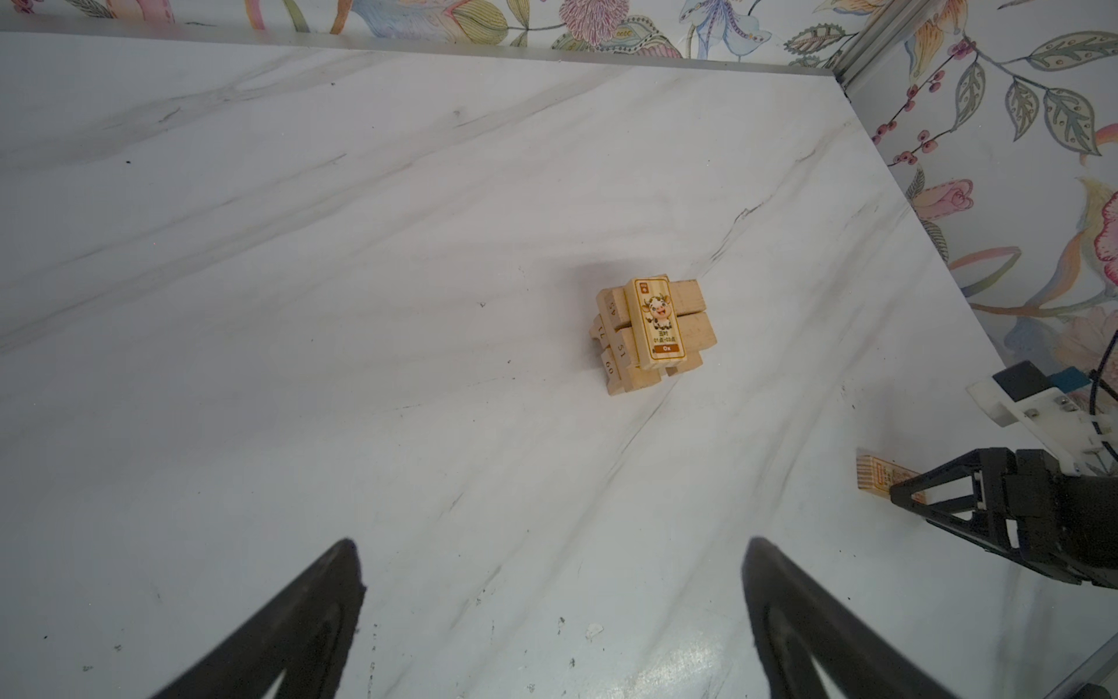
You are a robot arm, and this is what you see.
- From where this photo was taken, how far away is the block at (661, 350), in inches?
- That's 10 inches.
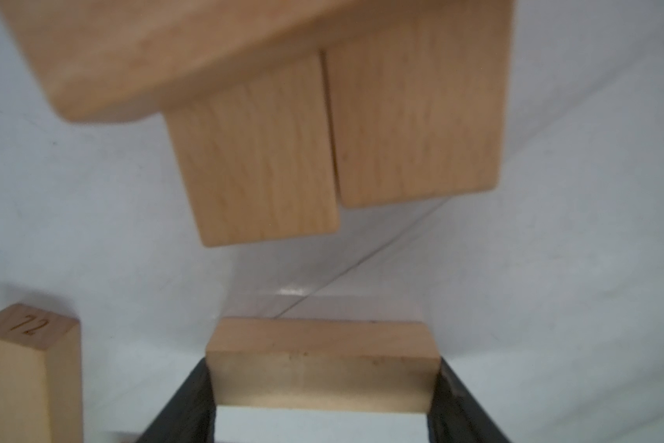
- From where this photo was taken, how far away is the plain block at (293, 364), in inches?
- That's 3 inches.
